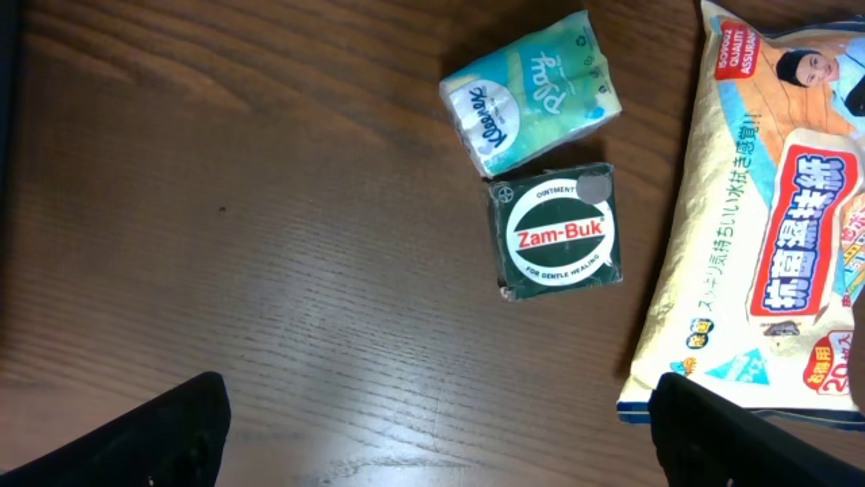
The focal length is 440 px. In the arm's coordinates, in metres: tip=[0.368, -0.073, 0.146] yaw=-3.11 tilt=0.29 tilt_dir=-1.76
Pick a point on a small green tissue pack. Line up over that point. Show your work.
Small green tissue pack: at (533, 92)
Spot straight below the gripper: (416, 256)
Error right in the image ≈ 0.054 m
Error up in the image ≈ 0.084 m
Image right, in the arm's axes = (cos(yaw), sin(yaw)) = (cos(-3.11), sin(-3.11)) = (-1.000, -0.032)
Image up, in the arm's axes = (-sin(yaw), cos(yaw)) = (0.032, -1.000)
Move = error right × image right + error up × image up = 0.054 × (-1.000, -0.032) + 0.084 × (0.032, -1.000) = (-0.051, -0.086) m
Goal = tip + move = (0.368, -0.073) + (-0.051, -0.086) = (0.317, -0.159) m
Distance to move = √((-0.051)² + (-0.086)²) = 0.100 m
Lined up before moving (within 0.02 m)? 0.100 ≥ 0.02, so no
